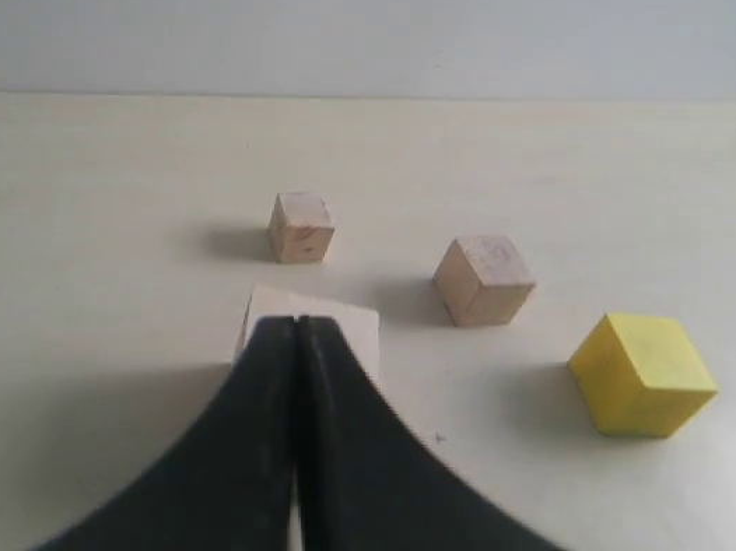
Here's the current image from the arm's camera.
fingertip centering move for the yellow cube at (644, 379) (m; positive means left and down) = (-0.230, 0.212)
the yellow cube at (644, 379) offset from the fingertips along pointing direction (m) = 0.286
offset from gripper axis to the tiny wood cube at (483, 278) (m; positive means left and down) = (-0.139, 0.175)
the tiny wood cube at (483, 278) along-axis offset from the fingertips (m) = 0.356
